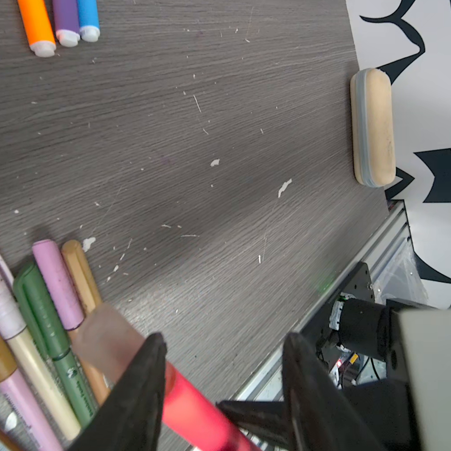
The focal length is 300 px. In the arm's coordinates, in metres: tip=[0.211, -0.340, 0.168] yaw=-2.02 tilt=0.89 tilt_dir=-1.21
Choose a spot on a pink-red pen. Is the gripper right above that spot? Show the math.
Pink-red pen: at (189, 407)
Going straight down, the gripper lands at: (81, 287)
Error right in the image ≈ 0.004 m
Error up in the image ≈ -0.024 m
Image right, in the arm's axes = (cos(yaw), sin(yaw)) = (cos(-2.02), sin(-2.02)) = (-0.434, -0.901)
Image up, in the arm's axes = (-sin(yaw), cos(yaw)) = (0.901, -0.434)
Move = error right × image right + error up × image up = 0.004 × (-0.434, -0.901) + (-0.024) × (0.901, -0.434) = (-0.023, 0.007) m
Goal = tip + move = (0.211, -0.340) + (-0.023, 0.007) = (0.188, -0.333) m
Length of the move = √((-0.023)² + 0.007²) = 0.024 m
Lined up (within 0.02 m)? 0.024 ≥ 0.02, so no
